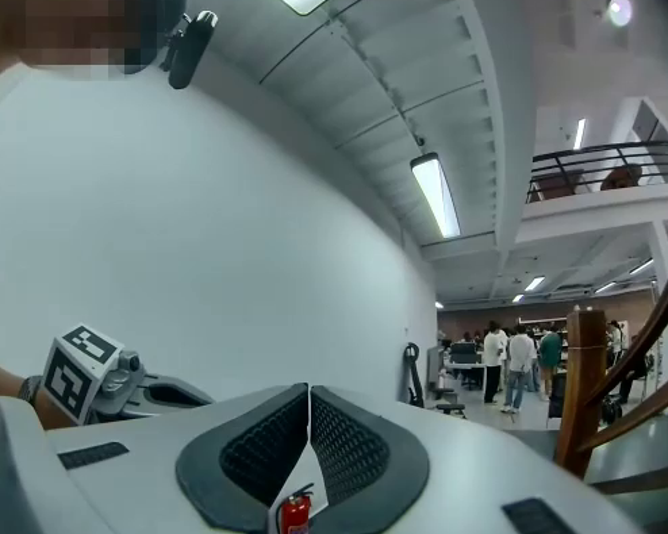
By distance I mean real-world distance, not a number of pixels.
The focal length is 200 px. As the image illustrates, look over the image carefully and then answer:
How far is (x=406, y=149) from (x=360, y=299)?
1249 mm

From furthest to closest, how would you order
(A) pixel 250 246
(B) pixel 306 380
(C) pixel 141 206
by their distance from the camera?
1. (B) pixel 306 380
2. (A) pixel 250 246
3. (C) pixel 141 206

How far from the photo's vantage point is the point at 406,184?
1.94 m

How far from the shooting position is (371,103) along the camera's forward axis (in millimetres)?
1166

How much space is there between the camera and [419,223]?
2.63m

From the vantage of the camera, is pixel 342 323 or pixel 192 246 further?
pixel 342 323

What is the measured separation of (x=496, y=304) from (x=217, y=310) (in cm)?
634.0

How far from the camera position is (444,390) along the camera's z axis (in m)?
1.94

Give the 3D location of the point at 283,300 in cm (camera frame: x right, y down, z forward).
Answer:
(-22.1, 14.7, 86.2)

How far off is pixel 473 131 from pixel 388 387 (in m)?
2.17

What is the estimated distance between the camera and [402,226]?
2.57 metres

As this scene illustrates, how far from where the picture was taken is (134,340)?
0.39 m

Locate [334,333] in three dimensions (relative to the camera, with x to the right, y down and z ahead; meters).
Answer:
(0.008, 0.374, 1.116)

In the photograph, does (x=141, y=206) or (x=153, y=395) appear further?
(x=141, y=206)

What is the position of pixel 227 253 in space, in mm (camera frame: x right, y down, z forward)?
(-386, -55, 687)

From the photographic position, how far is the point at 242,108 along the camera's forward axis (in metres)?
0.84

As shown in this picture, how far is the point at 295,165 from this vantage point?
1.09 m

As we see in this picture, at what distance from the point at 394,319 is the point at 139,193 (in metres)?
1.97

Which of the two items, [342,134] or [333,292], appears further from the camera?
[342,134]

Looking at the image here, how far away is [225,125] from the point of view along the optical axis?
747 millimetres

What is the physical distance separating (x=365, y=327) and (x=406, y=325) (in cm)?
94.2

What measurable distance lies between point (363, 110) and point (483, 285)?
4792 millimetres

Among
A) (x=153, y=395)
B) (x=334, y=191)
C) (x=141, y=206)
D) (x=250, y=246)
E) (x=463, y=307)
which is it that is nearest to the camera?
(x=153, y=395)
